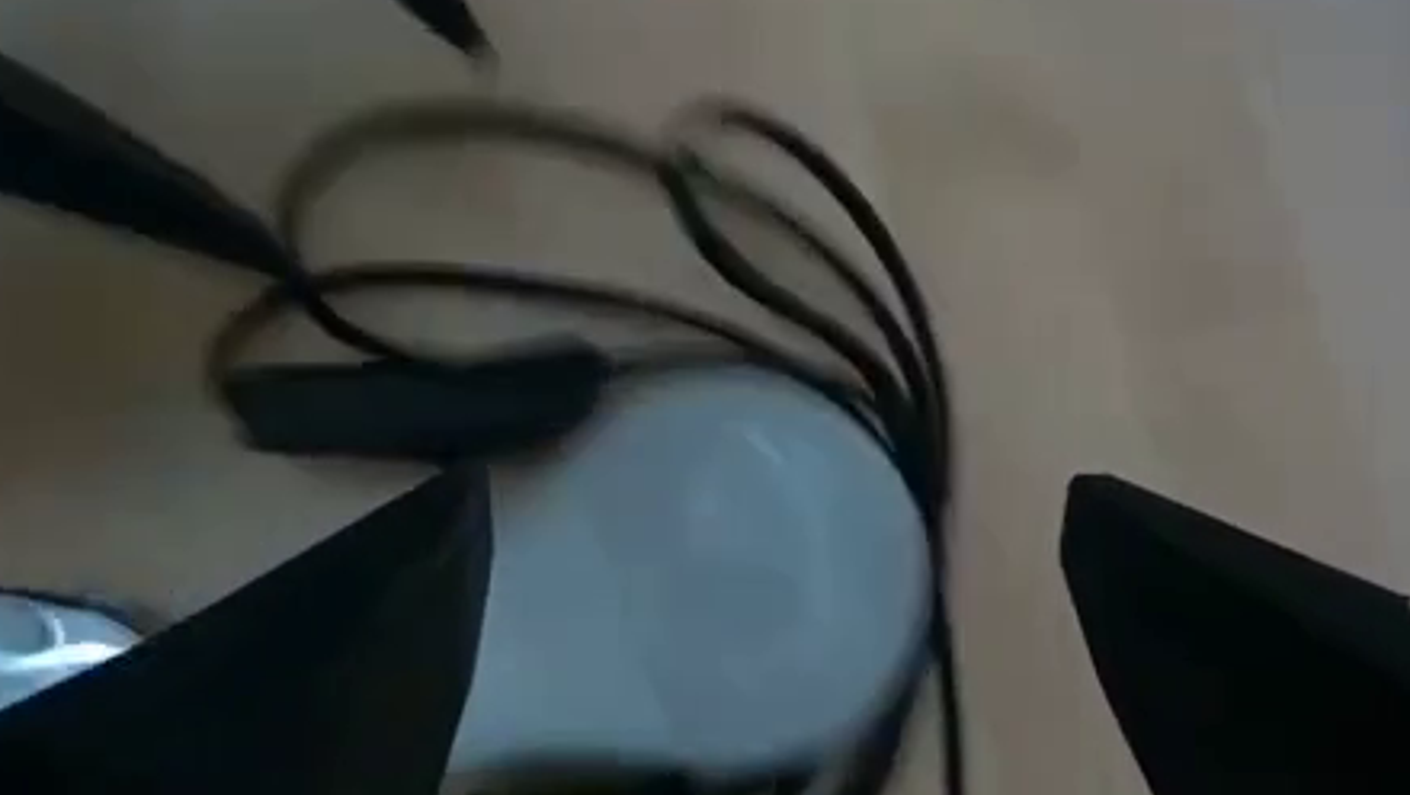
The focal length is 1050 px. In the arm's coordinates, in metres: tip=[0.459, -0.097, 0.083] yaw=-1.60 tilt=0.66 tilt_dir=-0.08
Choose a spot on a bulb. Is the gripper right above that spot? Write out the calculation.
Bulb: pixel (700, 552)
Where the gripper would land: (713, 567)
Error right in the picture ≈ -0.002 m
Error up in the picture ≈ 0.003 m
Picture right, in the arm's axes = (cos(yaw), sin(yaw)) = (cos(-1.60), sin(-1.60)) = (-0.029, -1.000)
Picture up, in the arm's axes = (-sin(yaw), cos(yaw)) = (1.000, -0.029)
Move = error right * picture right + error up * picture up = -0.002 * (-0.029, -1.000) + 0.003 * (1.000, -0.029) = (0.003, 0.002) m
Goal = tip + move = (0.459, -0.097) + (0.003, 0.002) = (0.462, -0.095) m
Distance to move = sqrt(0.003^2 + 0.002^2) = 0.004 m
Lined up (within 0.02 m)? 0.004 < 0.02, so yes
